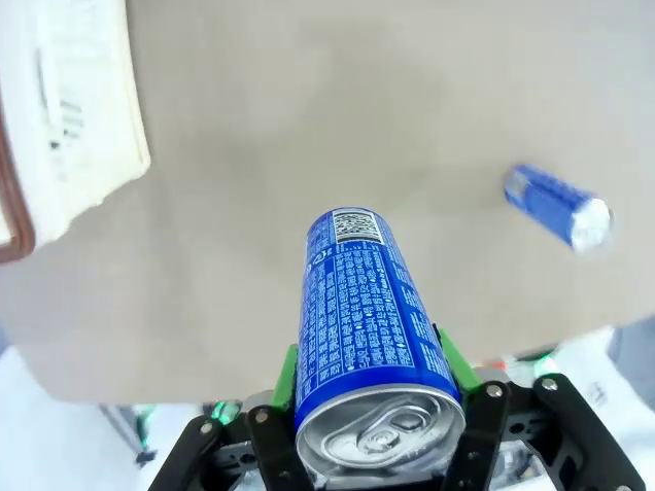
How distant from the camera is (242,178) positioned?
361 millimetres

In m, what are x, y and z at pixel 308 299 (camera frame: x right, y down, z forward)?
(-0.007, 0.020, 0.140)

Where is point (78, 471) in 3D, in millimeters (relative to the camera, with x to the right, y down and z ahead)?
(-1319, 1165, 1377)

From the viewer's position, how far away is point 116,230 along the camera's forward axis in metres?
0.38

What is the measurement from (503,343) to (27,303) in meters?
0.69

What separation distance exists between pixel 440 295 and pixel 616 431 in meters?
0.44

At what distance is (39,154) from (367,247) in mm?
201

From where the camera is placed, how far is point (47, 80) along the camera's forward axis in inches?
6.99

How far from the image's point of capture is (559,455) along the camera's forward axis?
78mm

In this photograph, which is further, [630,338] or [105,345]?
[630,338]

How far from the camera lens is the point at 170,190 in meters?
0.36

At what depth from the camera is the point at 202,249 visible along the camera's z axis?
1.288 feet

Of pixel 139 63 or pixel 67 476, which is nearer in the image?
pixel 139 63

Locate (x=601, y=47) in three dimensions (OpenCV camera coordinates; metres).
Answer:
(0.312, -0.232, 0.300)

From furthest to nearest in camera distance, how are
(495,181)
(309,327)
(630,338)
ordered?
1. (630,338)
2. (495,181)
3. (309,327)

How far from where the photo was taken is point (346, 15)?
0.976ft

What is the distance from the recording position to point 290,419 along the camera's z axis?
9.9 cm

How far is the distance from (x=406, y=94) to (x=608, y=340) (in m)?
0.71

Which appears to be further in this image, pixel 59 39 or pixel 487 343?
pixel 487 343

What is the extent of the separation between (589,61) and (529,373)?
2.025ft

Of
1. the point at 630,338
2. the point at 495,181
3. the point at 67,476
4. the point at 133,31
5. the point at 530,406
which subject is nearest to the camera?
the point at 530,406

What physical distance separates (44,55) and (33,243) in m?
0.12

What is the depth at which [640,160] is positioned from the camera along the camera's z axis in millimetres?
357
